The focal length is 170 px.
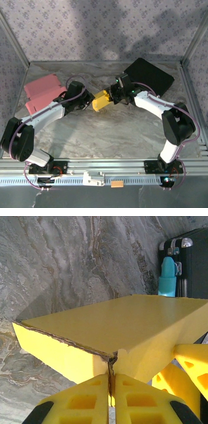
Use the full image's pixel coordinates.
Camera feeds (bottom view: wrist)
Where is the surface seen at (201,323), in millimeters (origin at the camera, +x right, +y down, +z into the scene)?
(98, 4, 167)

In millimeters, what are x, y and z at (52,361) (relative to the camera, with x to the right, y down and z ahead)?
(-41, 33, 135)

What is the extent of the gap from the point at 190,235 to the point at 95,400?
14.40 inches

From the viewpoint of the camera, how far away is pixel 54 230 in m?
0.189

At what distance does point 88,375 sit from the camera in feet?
0.331

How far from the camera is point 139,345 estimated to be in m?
0.102

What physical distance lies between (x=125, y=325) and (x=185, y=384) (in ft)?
0.263

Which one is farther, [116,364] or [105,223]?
[105,223]

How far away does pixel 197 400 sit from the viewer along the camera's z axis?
0.149 meters

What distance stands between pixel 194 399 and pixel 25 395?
0.586ft

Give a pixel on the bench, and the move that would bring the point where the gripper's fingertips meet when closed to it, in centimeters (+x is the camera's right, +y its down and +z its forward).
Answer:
(32, 281), offset (-8.0, -7.6, 8.9)

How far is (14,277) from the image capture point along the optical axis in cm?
16.9

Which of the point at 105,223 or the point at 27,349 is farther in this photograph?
the point at 105,223

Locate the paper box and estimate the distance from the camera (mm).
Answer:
[118, 328], 130 mm

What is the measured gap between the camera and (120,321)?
5.80 inches

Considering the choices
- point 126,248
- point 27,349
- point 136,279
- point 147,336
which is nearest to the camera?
point 147,336

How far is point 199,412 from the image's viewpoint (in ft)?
0.462

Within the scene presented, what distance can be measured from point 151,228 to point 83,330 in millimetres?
286

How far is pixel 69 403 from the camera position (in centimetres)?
6.5
